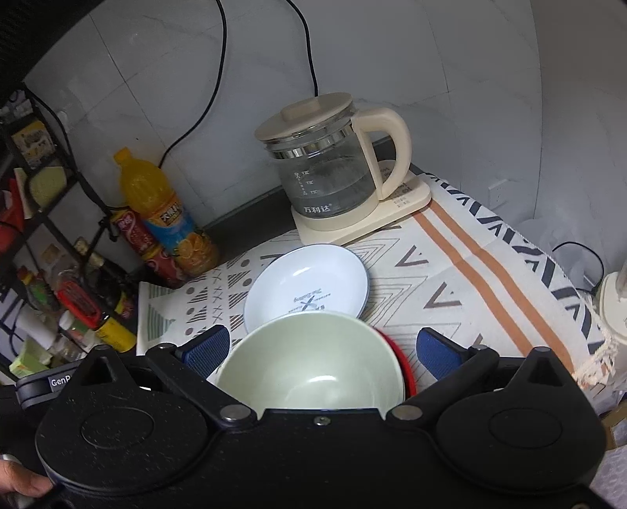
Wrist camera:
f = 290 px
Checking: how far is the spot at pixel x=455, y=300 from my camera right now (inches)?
12.2
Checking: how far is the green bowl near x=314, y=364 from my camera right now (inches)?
10.5
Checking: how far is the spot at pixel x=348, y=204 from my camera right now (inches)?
15.9
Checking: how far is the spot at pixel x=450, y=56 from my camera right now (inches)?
18.3
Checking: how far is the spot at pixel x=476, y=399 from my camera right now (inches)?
2.2
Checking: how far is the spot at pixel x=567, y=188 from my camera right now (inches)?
26.0
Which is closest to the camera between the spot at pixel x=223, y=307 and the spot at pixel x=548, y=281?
spot at pixel x=548, y=281
